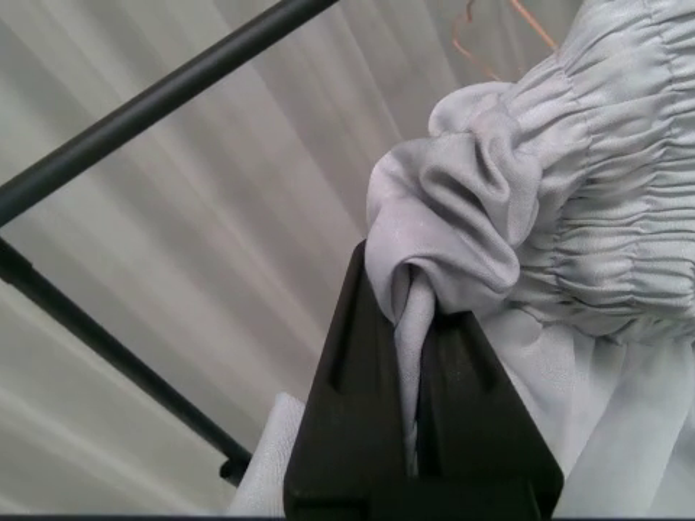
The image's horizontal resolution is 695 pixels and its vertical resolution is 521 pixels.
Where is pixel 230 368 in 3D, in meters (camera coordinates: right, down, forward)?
(-0.312, 0.289, 1.260)

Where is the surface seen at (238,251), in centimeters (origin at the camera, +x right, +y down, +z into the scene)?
(-26.0, -2.2, 112.3)

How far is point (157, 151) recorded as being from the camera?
0.964m

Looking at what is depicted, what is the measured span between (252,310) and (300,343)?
0.187 m

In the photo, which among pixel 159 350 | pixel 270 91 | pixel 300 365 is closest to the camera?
pixel 270 91

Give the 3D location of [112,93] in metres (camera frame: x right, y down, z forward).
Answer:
(-0.442, -0.315, 0.884)

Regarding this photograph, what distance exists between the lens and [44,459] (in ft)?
3.739

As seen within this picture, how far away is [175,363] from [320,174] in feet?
1.967

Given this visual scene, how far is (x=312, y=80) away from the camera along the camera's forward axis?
1.033 meters

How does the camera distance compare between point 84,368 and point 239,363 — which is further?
point 239,363

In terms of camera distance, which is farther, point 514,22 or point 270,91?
point 514,22

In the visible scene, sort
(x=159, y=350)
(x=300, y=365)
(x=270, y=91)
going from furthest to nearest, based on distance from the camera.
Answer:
1. (x=300, y=365)
2. (x=159, y=350)
3. (x=270, y=91)

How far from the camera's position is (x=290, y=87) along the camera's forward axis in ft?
3.354

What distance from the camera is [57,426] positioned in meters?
1.112

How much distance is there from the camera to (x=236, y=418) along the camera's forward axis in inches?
52.44

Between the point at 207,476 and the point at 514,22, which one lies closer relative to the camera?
the point at 514,22

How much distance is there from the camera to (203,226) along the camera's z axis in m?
1.067

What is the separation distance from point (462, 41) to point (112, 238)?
0.926 m

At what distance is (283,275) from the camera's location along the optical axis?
118.9 centimetres

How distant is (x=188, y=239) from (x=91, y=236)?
194 millimetres

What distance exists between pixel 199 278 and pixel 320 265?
1.019 feet

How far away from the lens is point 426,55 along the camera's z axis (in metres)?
1.103

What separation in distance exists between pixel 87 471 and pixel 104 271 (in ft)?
1.876
